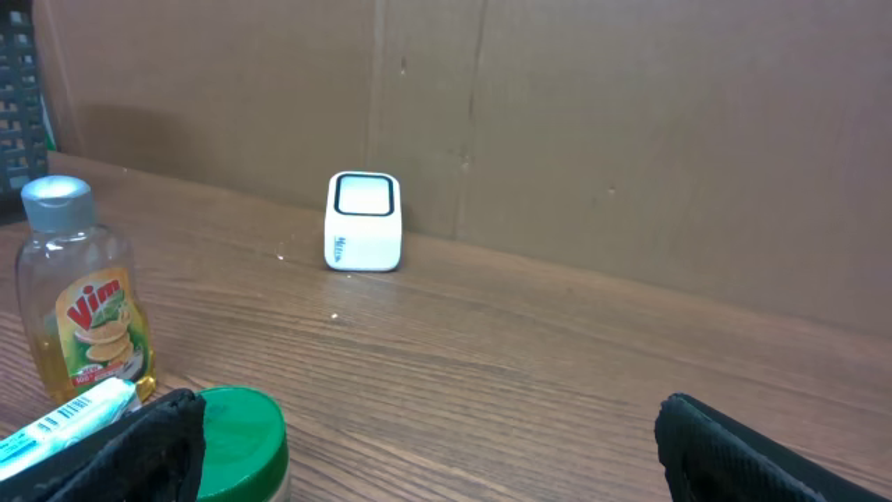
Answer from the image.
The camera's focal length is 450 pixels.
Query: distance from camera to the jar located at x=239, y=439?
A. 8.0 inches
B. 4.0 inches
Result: A
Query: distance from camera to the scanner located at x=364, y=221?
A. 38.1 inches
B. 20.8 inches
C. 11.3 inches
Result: B
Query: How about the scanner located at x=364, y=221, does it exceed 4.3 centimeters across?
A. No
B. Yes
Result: B
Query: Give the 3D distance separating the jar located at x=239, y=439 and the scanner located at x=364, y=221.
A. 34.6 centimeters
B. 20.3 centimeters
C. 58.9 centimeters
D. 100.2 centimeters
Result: A
